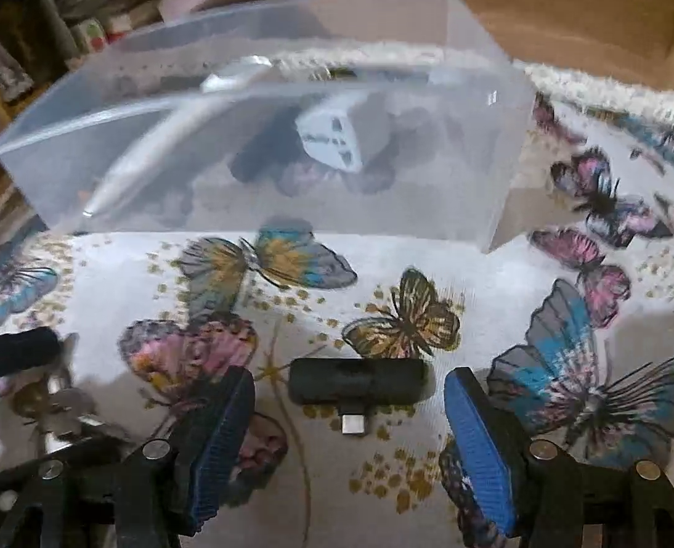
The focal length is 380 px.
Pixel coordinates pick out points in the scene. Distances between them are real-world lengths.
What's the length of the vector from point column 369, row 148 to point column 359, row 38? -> 17.4 cm
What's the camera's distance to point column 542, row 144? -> 20.0 cm
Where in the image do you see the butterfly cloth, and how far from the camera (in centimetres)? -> column 604, row 380, 11.4 cm
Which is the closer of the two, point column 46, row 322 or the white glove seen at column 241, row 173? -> I can't answer that: there isn't a white glove in the photo.
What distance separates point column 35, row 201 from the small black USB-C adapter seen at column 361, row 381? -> 20.5 cm
